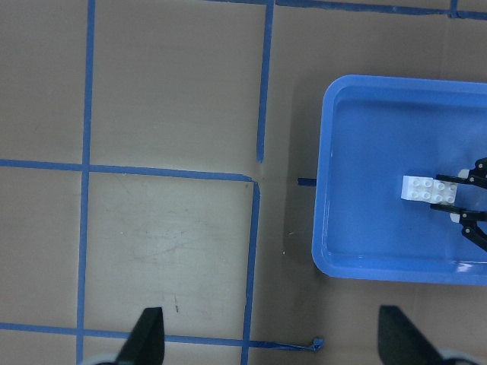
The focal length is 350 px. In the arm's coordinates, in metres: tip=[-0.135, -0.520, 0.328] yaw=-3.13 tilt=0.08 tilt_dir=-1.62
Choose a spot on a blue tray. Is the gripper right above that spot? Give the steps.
Blue tray: at (364, 228)
Going straight down, the gripper lands at: (255, 216)
Error right in the picture: about 0.154 m
Error up in the picture: about -0.020 m
Picture right, in the arm's axes = (cos(yaw), sin(yaw)) = (cos(-3.13), sin(-3.13)) = (-1.000, -0.012)
Picture up, in the arm's axes = (-sin(yaw), cos(yaw)) = (0.012, -1.000)
Move = error right * picture right + error up * picture up = 0.154 * (-1.000, -0.012) + (-0.020) * (0.012, -1.000) = (-0.154, 0.018) m
Goal = tip + move = (-0.135, -0.520) + (-0.154, 0.018) = (-0.289, -0.502) m
Distance to move = sqrt((-0.154)^2 + 0.018^2) = 0.155 m
Lined up (within 0.02 m)? 0.155 >= 0.02, so no
